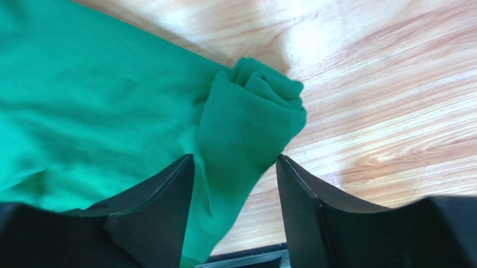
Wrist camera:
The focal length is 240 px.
(1) What is the fingertip distance to the shirt at [112, 106], in cm? A rough figure will do.
Solution: 9
